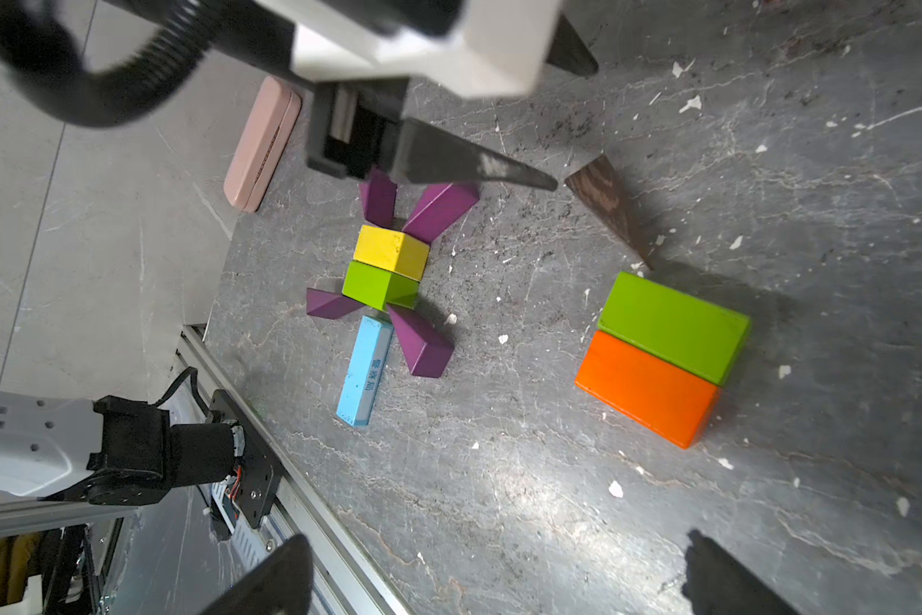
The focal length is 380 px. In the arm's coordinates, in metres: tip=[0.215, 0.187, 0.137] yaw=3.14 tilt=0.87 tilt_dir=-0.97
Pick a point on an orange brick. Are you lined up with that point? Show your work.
Orange brick: at (645, 387)
Spot straight below the gripper: (641, 488)
Error right in the picture ≈ 0.013 m
Error up in the picture ≈ 0.046 m
Picture right, in the arm's axes = (cos(yaw), sin(yaw)) = (cos(3.14), sin(3.14)) = (-1.000, 0.002)
Picture up, in the arm's axes = (-sin(yaw), cos(yaw)) = (-0.002, -1.000)
Move = error right · picture right + error up · picture up = 0.013 · (-1.000, 0.002) + 0.046 · (-0.002, -1.000) = (-0.013, -0.046) m
New position = tip + move = (0.215, 0.187) + (-0.013, -0.046) = (0.202, 0.141) m
Length of the move = √((-0.013)² + (-0.046)²) = 0.048 m
Lined up (within 0.02 m)? 0.048 ≥ 0.02, so no
